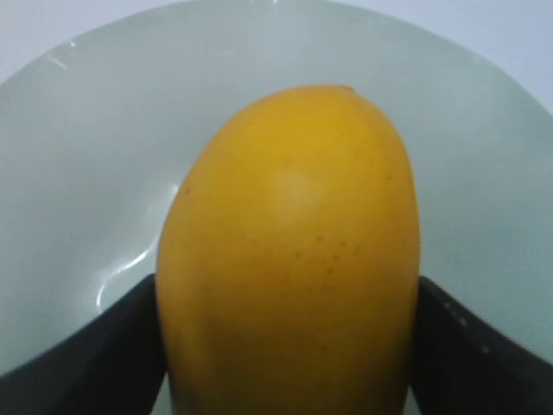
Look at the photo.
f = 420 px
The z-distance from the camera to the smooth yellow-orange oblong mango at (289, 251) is 79 millimetres.
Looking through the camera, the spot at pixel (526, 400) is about 64 millimetres away.
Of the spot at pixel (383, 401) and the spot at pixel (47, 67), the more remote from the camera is the spot at pixel (47, 67).
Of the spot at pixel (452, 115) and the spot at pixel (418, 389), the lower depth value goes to the spot at pixel (418, 389).
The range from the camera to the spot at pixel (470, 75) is 131 millimetres.
